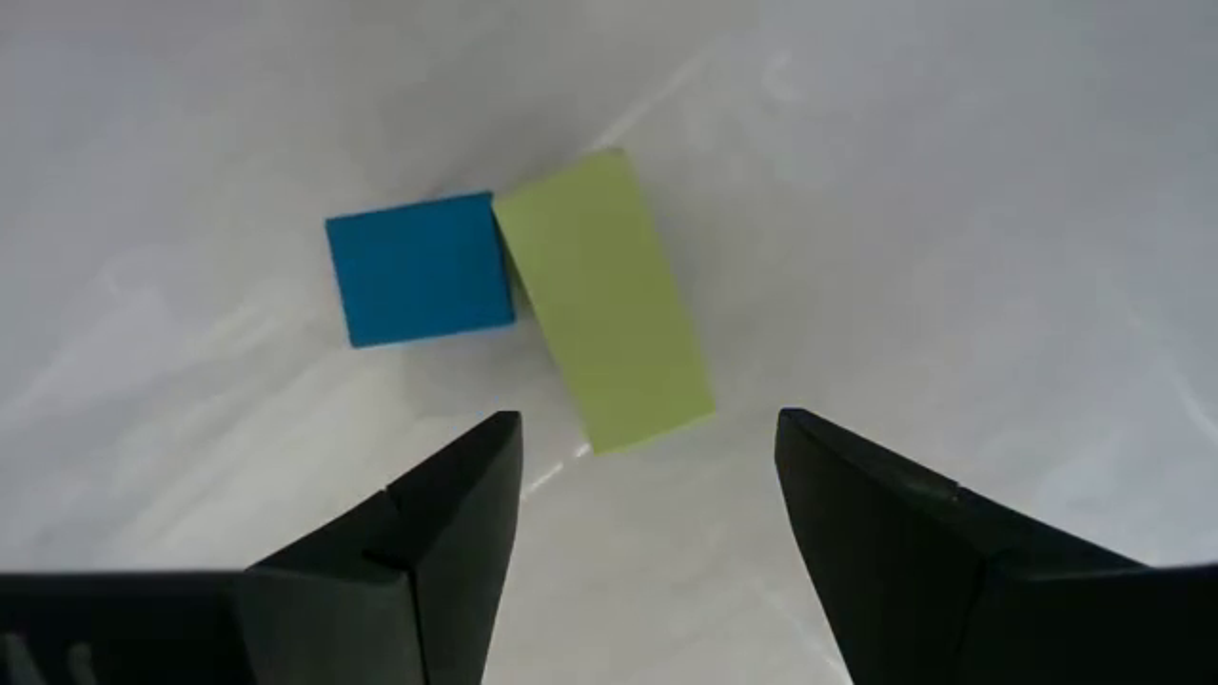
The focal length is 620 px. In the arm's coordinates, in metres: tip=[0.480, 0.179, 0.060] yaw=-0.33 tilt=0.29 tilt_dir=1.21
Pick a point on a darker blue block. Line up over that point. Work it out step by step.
Darker blue block: at (421, 271)
Going straight down, the gripper lands at: (650, 417)
Error right in the picture ≈ -0.049 m
Error up in the picture ≈ 0.032 m
Picture right, in the arm's axes = (cos(yaw), sin(yaw)) = (cos(-0.33), sin(-0.33)) = (0.946, -0.324)
Picture up, in the arm's axes = (-sin(yaw), cos(yaw)) = (0.324, 0.946)
Move = error right * picture right + error up * picture up = -0.049 * (0.946, -0.324) + 0.032 * (0.324, 0.946) = (-0.036, 0.046) m
New position = tip + move = (0.480, 0.179) + (-0.036, 0.046) = (0.444, 0.225) m
Length of the move = sqrt((-0.036)^2 + 0.046^2) = 0.058 m
Lined up to begin with (within 0.02 m)? 0.058 >= 0.02, so no
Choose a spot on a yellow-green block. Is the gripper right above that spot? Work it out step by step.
Yellow-green block: at (606, 301)
Going straight down, the gripper lands at: (650, 417)
Error right in the picture ≈ -0.010 m
Error up in the picture ≈ 0.025 m
Picture right, in the arm's axes = (cos(yaw), sin(yaw)) = (cos(-0.33), sin(-0.33)) = (0.946, -0.324)
Picture up, in the arm's axes = (-sin(yaw), cos(yaw)) = (0.324, 0.946)
Move = error right * picture right + error up * picture up = -0.010 * (0.946, -0.324) + 0.025 * (0.324, 0.946) = (-0.001, 0.027) m
New position = tip + move = (0.480, 0.179) + (-0.001, 0.027) = (0.479, 0.206) m
Length of the move = sqrt((-0.001)^2 + 0.027^2) = 0.027 m
Lined up (within 0.02 m)? 0.027 >= 0.02, so no
